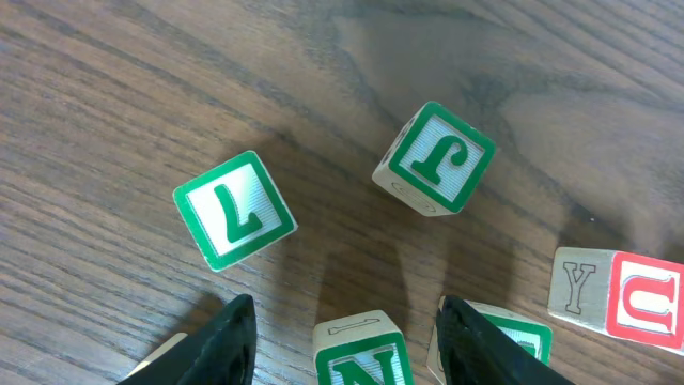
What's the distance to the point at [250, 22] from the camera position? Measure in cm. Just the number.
14.9
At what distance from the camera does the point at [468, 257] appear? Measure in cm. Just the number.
14.8
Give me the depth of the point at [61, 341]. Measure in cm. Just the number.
12.8
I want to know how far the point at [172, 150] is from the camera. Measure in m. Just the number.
0.140
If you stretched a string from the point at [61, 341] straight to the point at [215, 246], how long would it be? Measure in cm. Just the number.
7.8
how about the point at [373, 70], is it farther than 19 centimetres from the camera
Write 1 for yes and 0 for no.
0
